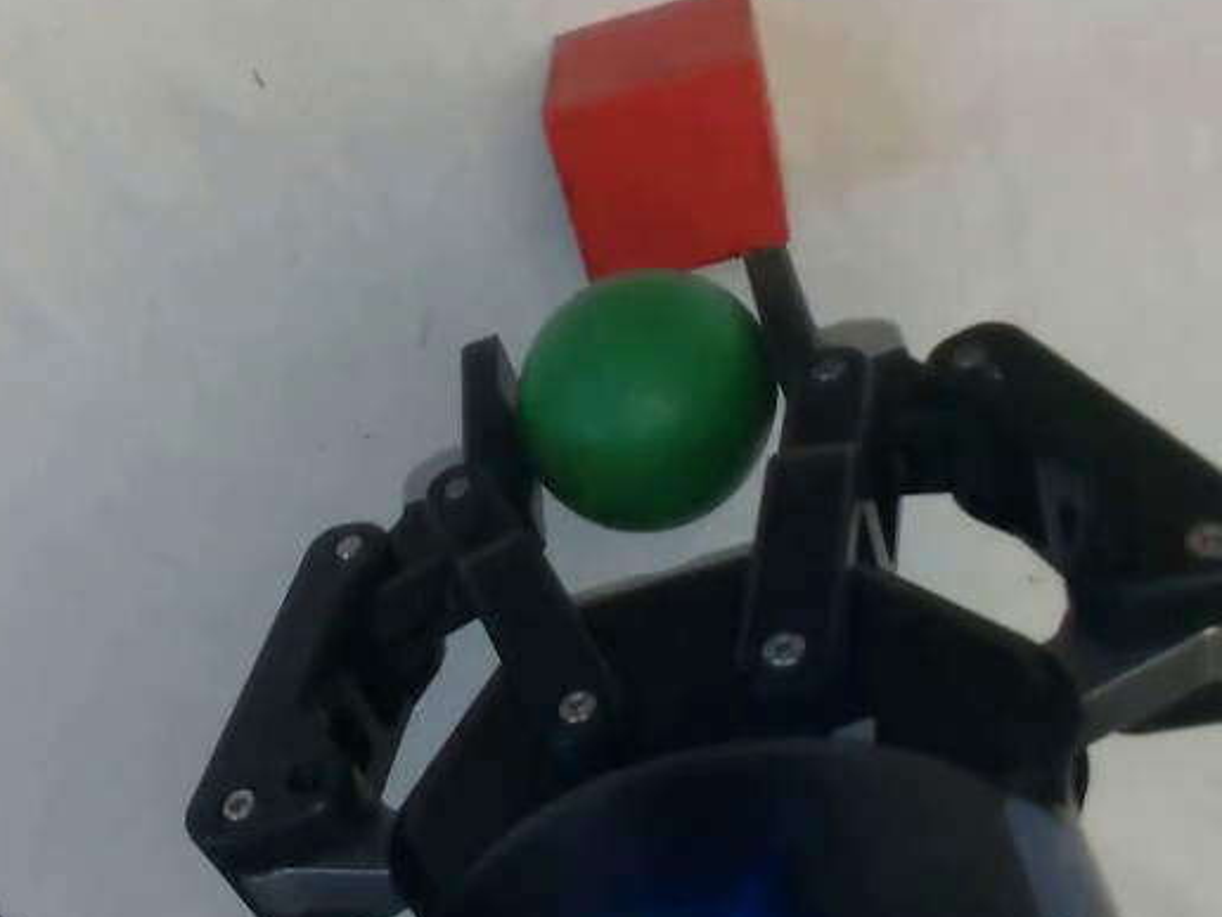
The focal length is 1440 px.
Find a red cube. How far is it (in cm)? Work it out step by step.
Location: (657, 107)
Edge pixels: (555, 160), (770, 114)
Size in the image = √((770 - 555)² + (160 - 114)²) = 220 px
Actual size ≈ 4.9 cm
Distance from the camera = focal length · actual size / size in the image = 1440 · 4.9 / 220 = 32.1 cm
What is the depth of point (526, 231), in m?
0.404
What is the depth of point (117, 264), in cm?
42.6
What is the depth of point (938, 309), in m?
0.406
